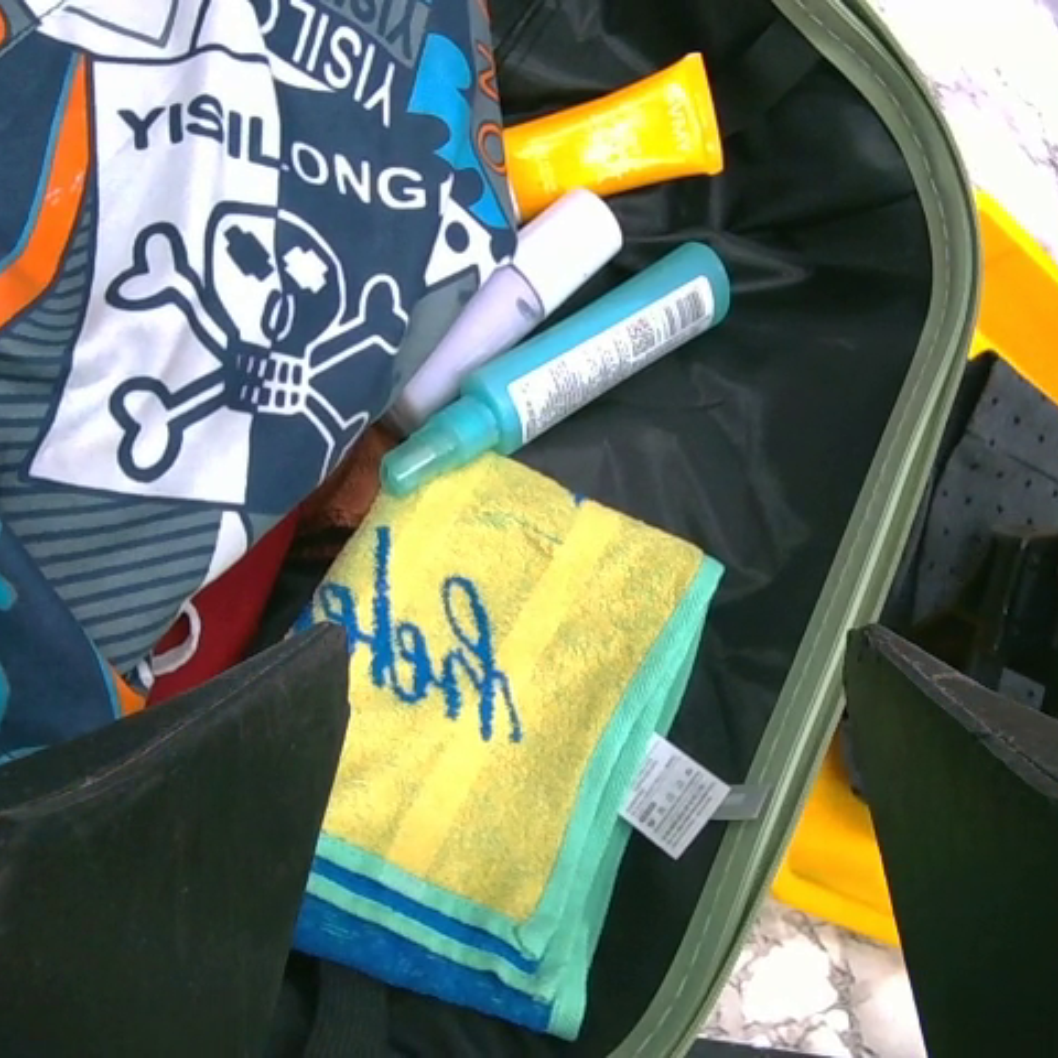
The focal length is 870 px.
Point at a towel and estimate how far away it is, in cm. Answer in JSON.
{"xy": [508, 664], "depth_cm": 29.8}
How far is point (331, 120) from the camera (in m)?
0.250
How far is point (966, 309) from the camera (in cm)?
34.9
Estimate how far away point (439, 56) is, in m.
0.276
